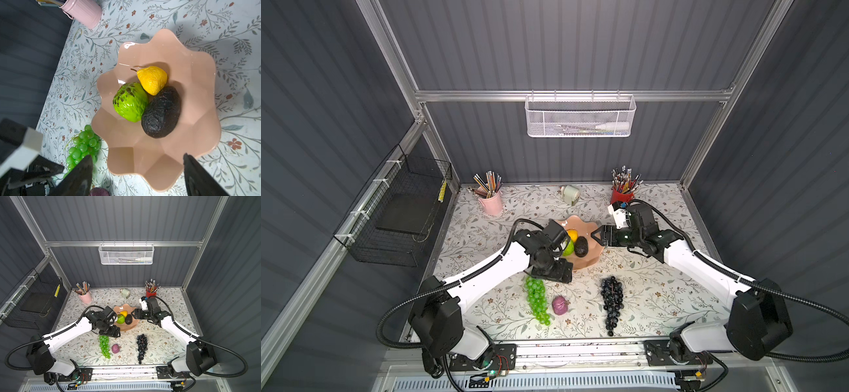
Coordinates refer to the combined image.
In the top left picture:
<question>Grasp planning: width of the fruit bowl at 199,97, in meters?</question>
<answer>Around 0.252 meters.</answer>
